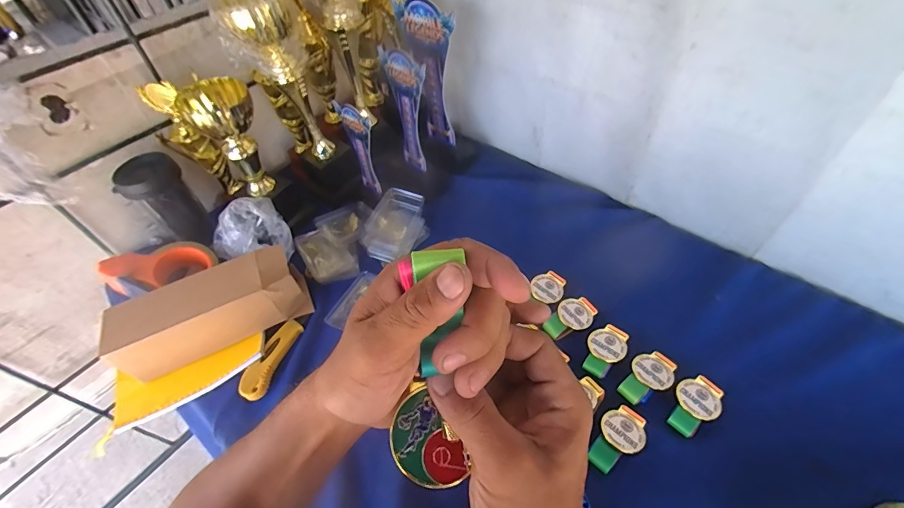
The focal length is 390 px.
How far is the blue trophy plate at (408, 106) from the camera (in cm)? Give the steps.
Edges: (395, 48), (425, 171)
Physical size ≈ 22.0 cm
Apparent size = √((425 - 395)² + (171 - 48)²) = 127 px
Distance from the camera = focal length × physical size / apparent size = 390 × 22.0 / 127 = 67.6 cm
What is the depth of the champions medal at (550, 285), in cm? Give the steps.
Edges: (530, 283), (566, 283)
Physical size ≈ 5.5 cm
Apparent size = 566 - 530 = 36 px
Distance from the camera = focal length × physical size / apparent size = 390 × 5.5 / 36 = 59.6 cm
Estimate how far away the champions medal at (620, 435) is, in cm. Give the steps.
Edges: (638, 413), (594, 466)
Physical size ≈ 8.0 cm
Apparent size = √((638 - 594)² + (466 - 413)²) = 69 px
Distance from the camera = focal length × physical size / apparent size = 390 × 8.0 / 69 = 45.2 cm
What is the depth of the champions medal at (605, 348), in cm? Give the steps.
Edges: (617, 328), (590, 374)
Physical size ≈ 7.2 cm
Apparent size = √((617 - 590)² + (374 - 328)²) = 53 px
Distance from the camera = focal length × physical size / apparent size = 390 × 7.2 / 53 = 53.0 cm
